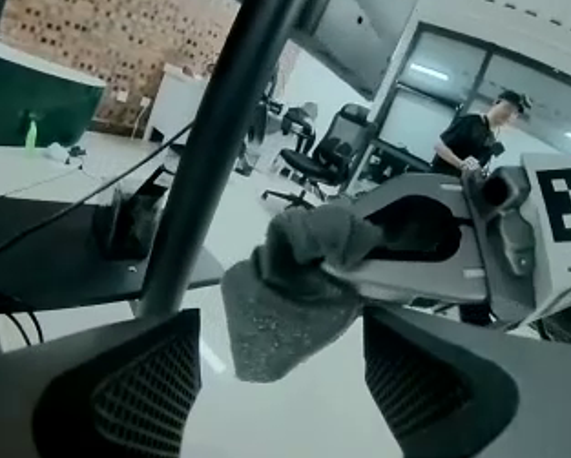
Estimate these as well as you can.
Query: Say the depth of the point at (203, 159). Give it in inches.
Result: roughly 9.1 inches
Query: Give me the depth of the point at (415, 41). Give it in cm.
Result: roughly 283.4 centimeters
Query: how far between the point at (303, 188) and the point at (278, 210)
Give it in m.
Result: roughly 0.373 meters
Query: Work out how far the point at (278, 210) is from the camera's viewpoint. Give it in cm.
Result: roughly 250.5 centimeters
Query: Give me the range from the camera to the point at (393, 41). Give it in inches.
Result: roughly 19.8 inches
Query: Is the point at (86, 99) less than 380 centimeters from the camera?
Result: yes
